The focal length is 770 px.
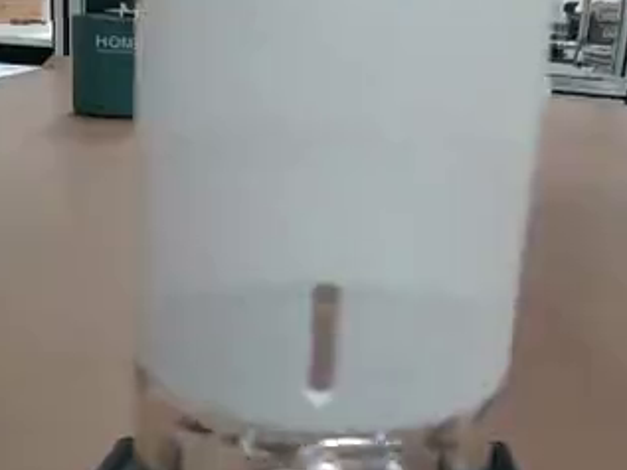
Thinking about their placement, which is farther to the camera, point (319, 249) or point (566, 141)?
point (566, 141)

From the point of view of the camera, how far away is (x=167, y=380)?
121 millimetres

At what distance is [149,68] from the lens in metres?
0.113

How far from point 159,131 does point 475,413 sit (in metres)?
0.067

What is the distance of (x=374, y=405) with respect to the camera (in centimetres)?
11.3

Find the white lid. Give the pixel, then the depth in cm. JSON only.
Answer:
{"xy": [355, 70], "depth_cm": 10.1}

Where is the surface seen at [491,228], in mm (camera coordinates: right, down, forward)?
(27, -1, 114)

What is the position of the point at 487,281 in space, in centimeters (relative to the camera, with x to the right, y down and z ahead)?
(2.7, 0.7, 11.6)

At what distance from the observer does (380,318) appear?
0.361 ft

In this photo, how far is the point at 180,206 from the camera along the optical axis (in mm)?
113

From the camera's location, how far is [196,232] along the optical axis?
113mm

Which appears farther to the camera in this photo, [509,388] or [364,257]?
[509,388]

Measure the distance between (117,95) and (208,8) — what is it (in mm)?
713

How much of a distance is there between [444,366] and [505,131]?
0.036 meters

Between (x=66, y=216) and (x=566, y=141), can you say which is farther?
(x=566, y=141)

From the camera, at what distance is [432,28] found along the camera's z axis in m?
0.101

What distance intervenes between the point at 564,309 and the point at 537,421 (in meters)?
0.113

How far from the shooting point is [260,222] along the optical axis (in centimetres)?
10.8
